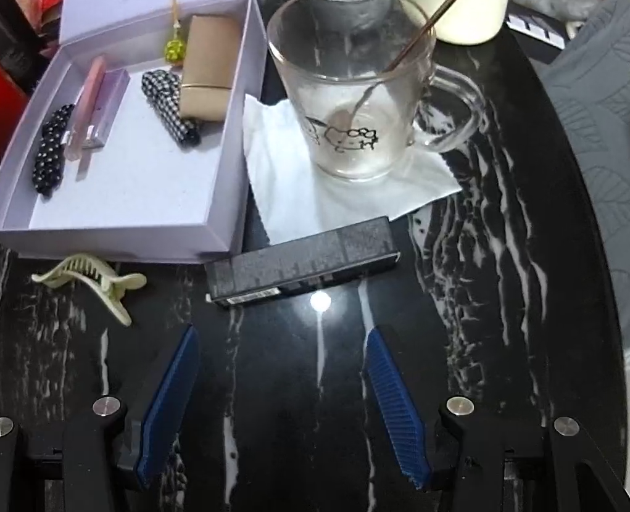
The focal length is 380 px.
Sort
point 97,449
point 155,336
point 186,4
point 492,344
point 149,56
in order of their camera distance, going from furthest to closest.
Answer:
point 149,56
point 186,4
point 155,336
point 492,344
point 97,449

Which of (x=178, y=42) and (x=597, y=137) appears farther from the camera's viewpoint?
(x=597, y=137)

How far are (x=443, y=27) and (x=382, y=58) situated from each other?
0.117 m

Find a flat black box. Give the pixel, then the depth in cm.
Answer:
(301, 263), 22.2 cm

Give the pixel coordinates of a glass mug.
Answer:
(353, 87)

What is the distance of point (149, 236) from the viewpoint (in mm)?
211

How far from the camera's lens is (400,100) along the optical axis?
0.173 meters

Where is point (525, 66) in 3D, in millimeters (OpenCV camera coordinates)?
(197, -167, 277)

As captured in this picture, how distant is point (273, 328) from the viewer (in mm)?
230

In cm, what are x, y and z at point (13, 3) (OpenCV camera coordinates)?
(-34.7, -29.2, 26.2)

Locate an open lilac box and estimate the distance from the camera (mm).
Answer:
(119, 234), 211 mm

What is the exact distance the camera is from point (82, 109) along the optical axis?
0.281m

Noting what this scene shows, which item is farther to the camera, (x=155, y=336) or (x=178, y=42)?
(x=178, y=42)

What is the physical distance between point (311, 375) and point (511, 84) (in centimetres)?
27.9

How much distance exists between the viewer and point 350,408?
0.209 meters

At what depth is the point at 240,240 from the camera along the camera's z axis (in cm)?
24.6

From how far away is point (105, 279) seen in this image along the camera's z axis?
0.230 m

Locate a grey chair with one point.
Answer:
[610,128]

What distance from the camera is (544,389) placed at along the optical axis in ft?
0.642

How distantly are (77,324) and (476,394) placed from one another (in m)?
0.280
